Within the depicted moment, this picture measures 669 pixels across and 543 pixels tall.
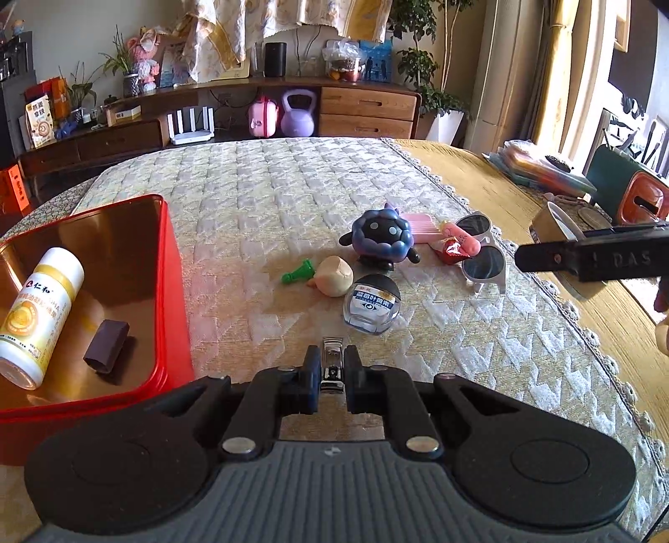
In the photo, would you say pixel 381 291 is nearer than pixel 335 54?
Yes

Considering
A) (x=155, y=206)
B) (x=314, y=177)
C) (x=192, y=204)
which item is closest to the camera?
(x=155, y=206)

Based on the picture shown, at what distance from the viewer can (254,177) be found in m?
0.385

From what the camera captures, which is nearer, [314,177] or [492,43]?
[314,177]

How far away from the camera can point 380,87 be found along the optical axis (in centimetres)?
139.3

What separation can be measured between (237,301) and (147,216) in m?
0.106

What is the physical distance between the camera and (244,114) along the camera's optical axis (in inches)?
63.62

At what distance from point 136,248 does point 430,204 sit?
32.7cm

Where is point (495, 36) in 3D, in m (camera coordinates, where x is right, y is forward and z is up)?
(0.893, 1.133, 1.312)

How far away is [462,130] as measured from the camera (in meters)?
1.633

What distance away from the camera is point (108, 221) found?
0.690 feet

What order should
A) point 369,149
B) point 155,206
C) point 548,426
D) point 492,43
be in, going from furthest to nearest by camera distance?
point 492,43, point 369,149, point 155,206, point 548,426

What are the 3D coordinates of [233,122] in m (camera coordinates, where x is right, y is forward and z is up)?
(-0.579, 1.630, 0.923)

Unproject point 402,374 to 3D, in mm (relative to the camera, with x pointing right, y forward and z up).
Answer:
(23, 95, -31)

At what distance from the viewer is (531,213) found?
1.294 feet

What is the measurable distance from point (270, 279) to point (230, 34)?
1668 mm

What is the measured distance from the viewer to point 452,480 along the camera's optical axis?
0.048 m

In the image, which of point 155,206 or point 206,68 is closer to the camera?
point 155,206

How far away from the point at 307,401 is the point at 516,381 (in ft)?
0.543

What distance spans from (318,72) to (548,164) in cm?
152.0

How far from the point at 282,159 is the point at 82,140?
1.656 metres

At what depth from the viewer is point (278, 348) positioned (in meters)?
0.196

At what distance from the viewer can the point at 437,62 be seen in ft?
4.548
